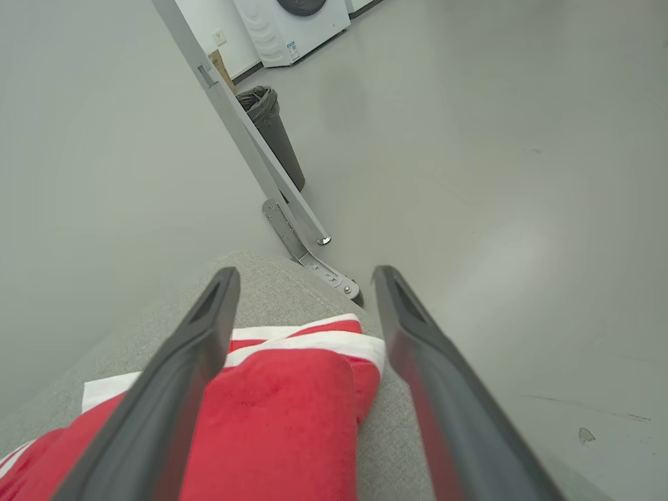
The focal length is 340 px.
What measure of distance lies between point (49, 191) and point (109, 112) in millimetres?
142

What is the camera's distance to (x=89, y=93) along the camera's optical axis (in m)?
0.408

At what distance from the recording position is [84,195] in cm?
46.3

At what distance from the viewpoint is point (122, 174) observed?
1.581 feet

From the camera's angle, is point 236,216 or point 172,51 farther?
point 236,216

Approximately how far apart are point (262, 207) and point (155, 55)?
1.047ft

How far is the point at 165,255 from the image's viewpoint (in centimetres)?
59.1

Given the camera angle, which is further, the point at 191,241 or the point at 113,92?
the point at 191,241

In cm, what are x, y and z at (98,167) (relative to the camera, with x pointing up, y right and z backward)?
(12.1, -34.0, -45.6)

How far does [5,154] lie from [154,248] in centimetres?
24.8

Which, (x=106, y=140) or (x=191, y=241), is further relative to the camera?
(x=191, y=241)

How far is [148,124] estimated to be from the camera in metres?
0.471

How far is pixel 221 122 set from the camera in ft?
1.774

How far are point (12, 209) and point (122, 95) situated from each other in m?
0.221

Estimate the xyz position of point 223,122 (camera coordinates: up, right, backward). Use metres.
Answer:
(0.213, -0.181, -0.548)

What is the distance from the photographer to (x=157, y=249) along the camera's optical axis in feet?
1.888

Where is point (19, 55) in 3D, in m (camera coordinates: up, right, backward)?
(0.230, -0.367, -0.347)

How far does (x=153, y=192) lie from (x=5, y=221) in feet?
0.665

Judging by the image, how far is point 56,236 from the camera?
1.530 ft

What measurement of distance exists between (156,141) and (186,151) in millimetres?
48

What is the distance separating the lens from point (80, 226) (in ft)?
1.575
